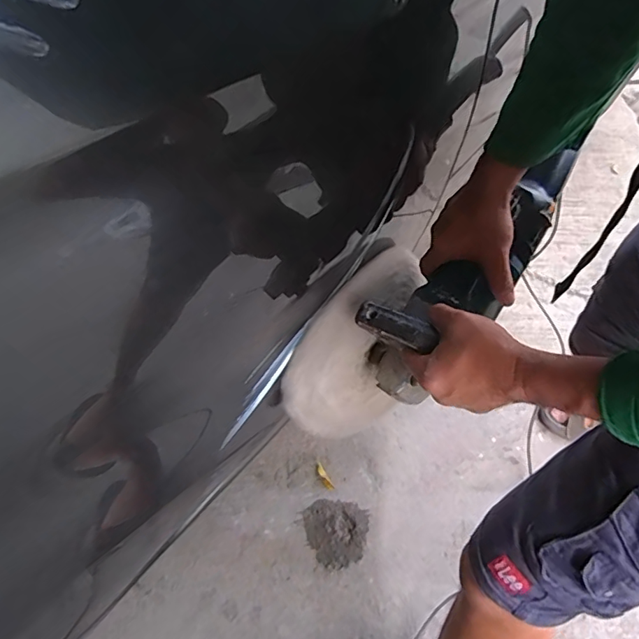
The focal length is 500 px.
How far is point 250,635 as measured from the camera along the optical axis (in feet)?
2.810

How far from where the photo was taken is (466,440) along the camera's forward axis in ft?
3.538

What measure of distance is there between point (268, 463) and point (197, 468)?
0.529m

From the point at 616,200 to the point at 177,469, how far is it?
159.2cm

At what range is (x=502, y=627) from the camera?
0.511m

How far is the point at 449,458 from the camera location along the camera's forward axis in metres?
1.053

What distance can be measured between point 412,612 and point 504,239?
700 mm

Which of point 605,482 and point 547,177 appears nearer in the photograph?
point 605,482

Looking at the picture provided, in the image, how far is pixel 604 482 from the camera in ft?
1.422

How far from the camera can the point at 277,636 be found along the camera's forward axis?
0.852 metres

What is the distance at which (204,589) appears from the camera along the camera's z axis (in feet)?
2.965

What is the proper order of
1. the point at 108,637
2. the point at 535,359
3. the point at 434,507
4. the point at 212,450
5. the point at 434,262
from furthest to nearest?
the point at 434,507 → the point at 108,637 → the point at 434,262 → the point at 212,450 → the point at 535,359

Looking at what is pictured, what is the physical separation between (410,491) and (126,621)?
1.845ft

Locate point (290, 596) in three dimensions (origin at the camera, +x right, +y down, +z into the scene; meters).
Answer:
(-0.052, 0.494, 0.889)

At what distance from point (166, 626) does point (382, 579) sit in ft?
1.267

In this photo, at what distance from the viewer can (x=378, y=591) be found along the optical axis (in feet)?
2.937

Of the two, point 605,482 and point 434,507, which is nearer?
point 605,482

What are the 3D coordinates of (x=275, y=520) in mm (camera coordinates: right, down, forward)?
(-85, 390, 970)

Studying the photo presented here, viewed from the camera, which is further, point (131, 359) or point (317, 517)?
point (317, 517)

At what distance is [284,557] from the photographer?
0.920m

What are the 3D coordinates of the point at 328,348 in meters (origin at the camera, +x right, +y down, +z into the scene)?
(0.011, 0.033, 0.569)

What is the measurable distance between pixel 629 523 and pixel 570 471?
61 millimetres

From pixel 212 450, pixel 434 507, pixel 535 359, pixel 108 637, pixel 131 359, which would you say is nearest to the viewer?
pixel 535 359
